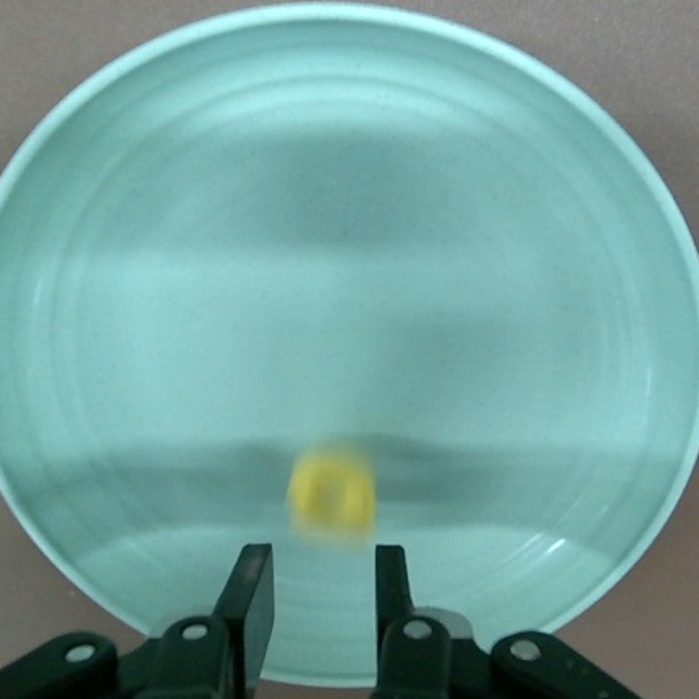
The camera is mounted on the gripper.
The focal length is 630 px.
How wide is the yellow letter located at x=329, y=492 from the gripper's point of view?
2.8 cm

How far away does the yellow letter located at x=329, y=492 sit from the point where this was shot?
19.9 cm

